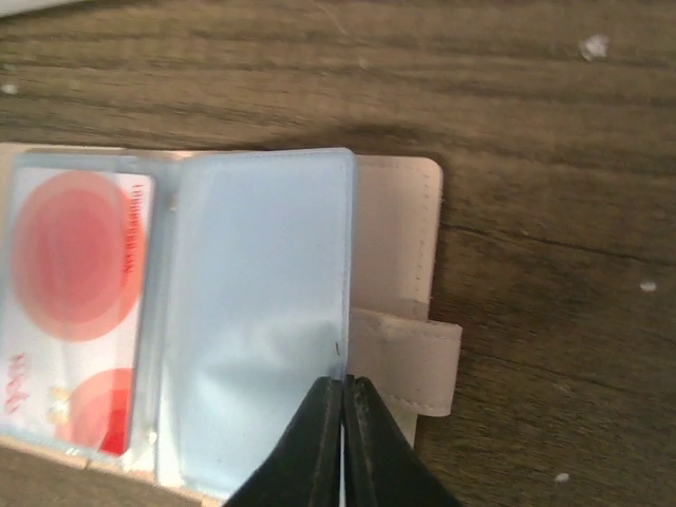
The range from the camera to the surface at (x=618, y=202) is 9.6 cm.
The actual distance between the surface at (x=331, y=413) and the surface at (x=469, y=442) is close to 5.0 cm.
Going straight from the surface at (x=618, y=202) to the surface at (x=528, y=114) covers 3.0 cm.
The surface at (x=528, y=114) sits 10.2 cm from the camera.
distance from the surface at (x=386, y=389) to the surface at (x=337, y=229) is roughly 4.2 cm
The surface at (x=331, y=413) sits 7.4 cm from the camera.
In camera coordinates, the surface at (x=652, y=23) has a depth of 9.5 cm.
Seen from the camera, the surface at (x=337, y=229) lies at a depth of 10.0 cm.
